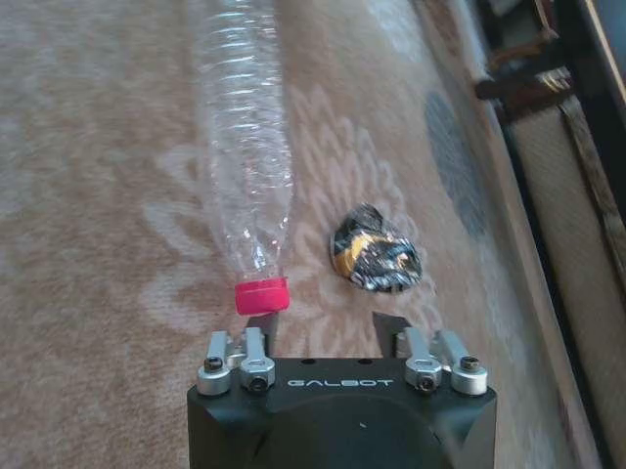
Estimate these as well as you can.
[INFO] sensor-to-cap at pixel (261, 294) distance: 214 millimetres
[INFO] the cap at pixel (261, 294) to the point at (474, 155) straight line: 1051 millimetres
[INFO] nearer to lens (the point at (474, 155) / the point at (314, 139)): the point at (314, 139)
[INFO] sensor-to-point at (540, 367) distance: 1045 millimetres
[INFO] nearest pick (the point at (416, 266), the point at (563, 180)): the point at (416, 266)
